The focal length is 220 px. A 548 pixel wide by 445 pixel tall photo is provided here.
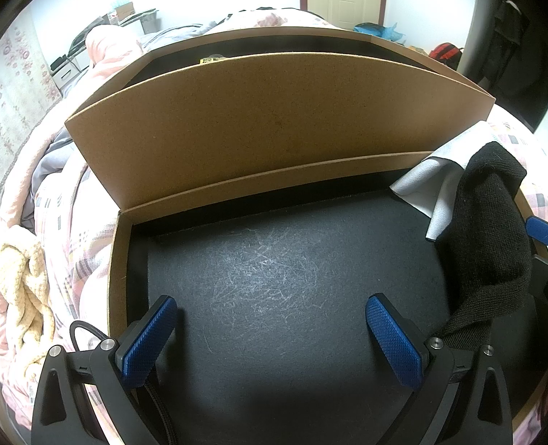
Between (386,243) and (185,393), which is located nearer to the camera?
(185,393)

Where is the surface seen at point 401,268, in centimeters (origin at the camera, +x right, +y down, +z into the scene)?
(7.9, 2.8, 12.0)

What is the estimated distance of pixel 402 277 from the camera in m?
0.117

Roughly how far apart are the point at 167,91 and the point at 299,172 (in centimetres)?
8.6

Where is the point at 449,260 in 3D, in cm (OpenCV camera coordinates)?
(11.9, 2.4, 11.5)

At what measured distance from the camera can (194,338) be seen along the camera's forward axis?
10.4 cm

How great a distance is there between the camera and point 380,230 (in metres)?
0.133

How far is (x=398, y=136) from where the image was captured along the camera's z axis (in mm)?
122

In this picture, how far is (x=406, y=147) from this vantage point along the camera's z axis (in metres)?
0.133

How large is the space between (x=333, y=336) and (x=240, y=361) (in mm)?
51

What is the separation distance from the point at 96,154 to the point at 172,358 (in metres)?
0.114

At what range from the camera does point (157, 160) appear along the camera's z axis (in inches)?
3.74

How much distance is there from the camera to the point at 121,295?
95 millimetres

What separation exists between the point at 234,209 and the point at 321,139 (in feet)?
0.226

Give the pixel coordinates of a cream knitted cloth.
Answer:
(20, 276)

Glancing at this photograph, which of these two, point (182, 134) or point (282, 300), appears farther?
point (282, 300)

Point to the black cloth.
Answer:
(486, 247)

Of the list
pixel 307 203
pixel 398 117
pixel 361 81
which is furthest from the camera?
pixel 307 203

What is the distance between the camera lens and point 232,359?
0.324 feet
